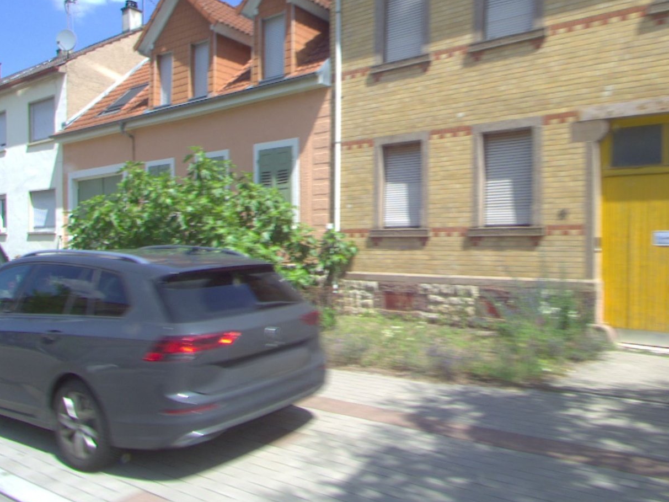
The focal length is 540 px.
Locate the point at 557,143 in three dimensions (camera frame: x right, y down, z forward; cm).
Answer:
(344, -160, 797)

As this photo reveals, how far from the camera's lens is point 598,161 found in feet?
25.2

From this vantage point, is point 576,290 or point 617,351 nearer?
point 617,351

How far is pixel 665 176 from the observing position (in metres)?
7.14

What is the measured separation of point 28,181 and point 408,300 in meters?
15.6

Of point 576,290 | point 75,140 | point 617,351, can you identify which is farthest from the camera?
point 75,140

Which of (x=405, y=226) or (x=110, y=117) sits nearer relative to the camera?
(x=405, y=226)

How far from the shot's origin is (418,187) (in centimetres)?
980

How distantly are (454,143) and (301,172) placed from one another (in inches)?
143

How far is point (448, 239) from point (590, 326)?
9.04 ft

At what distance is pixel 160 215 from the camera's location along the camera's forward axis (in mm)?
9405

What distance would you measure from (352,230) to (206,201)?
9.05 ft

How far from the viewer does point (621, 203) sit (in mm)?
7533

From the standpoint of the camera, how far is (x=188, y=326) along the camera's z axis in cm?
359

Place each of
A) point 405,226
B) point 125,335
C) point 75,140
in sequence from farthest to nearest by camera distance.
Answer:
point 75,140 → point 405,226 → point 125,335

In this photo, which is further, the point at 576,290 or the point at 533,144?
the point at 533,144

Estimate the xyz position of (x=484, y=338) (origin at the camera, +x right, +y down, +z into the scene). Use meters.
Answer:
(2.30, 1.28, 8.05)

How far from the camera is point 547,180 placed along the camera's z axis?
8081mm

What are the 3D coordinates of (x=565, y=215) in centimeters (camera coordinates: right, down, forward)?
(353, -52, 792)

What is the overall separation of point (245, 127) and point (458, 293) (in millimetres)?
6441

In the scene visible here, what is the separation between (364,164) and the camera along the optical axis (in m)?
10.4

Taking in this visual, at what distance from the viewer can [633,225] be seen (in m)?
7.41

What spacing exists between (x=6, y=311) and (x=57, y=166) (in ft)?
50.9
